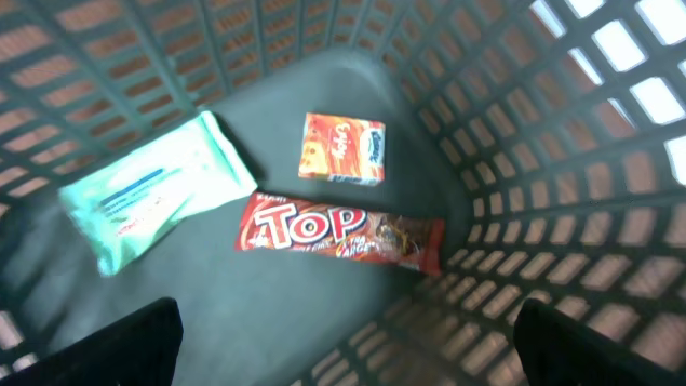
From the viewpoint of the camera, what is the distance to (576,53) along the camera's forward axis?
19.6cm

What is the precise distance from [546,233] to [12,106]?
13.13 inches

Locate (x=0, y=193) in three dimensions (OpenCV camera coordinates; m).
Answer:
(-0.235, 0.000, 0.240)

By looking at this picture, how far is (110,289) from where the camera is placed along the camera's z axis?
10.75 inches

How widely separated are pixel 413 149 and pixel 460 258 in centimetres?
11.2

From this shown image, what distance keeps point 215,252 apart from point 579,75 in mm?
286

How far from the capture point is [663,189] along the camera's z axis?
0.599 ft

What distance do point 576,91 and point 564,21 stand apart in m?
0.041

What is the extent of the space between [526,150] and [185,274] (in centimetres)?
28.3

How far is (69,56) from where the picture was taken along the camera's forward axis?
0.611ft

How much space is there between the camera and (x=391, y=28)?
30.6 centimetres

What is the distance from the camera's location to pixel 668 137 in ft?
0.579

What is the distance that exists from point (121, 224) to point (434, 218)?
0.843 ft

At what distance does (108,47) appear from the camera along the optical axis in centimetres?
19.5

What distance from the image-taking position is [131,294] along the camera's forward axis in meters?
0.275

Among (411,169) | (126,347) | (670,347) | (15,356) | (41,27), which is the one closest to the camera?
(126,347)

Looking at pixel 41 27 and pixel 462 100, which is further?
pixel 462 100

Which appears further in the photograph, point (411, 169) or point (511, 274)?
point (411, 169)

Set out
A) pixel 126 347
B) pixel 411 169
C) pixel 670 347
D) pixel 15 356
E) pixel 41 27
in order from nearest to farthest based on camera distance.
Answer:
pixel 126 347 → pixel 670 347 → pixel 41 27 → pixel 15 356 → pixel 411 169

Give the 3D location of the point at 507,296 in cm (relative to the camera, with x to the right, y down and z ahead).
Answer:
(10.2, 6.4, 21.5)

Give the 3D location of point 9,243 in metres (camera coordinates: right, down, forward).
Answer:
(-0.248, 0.038, 0.260)

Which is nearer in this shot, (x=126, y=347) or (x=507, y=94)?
(x=126, y=347)

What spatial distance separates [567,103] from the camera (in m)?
0.215
